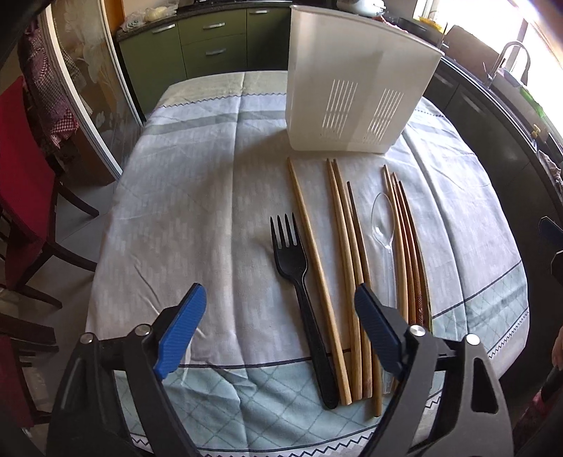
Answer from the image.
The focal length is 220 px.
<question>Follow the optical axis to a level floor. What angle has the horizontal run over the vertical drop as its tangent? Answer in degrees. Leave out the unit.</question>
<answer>26</answer>
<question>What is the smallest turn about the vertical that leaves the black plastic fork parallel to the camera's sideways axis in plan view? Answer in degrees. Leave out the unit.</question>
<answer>76</answer>
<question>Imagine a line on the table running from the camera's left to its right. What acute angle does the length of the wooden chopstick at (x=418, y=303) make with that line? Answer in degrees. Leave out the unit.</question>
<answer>85</answer>
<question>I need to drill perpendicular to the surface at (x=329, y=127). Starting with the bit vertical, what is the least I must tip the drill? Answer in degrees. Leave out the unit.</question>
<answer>88</answer>
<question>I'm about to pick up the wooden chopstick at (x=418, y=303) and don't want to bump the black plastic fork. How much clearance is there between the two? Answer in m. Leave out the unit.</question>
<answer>0.084</answer>
